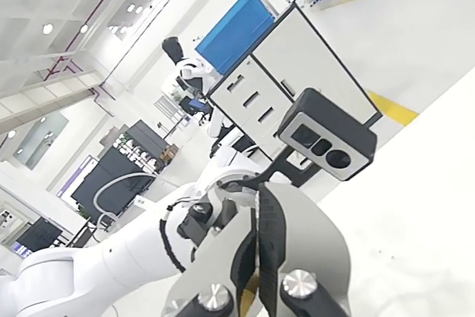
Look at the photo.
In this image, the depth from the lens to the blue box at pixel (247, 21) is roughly 185.4 centimetres.
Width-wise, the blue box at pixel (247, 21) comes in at 22.7 centimetres.
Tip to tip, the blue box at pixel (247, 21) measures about 44.5 centimetres.
